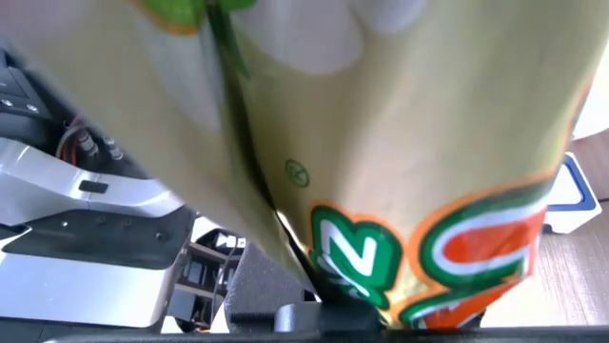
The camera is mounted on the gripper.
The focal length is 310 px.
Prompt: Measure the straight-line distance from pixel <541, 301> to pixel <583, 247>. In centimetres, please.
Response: 10.7 centimetres.

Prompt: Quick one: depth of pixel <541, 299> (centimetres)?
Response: 37.4 centimetres.

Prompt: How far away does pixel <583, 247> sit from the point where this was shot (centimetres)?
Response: 40.9 centimetres.

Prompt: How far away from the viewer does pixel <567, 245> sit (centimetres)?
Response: 41.0 centimetres.

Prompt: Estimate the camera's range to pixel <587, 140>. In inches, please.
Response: 18.8 inches.

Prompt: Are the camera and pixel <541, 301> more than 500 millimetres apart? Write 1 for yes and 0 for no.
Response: 0

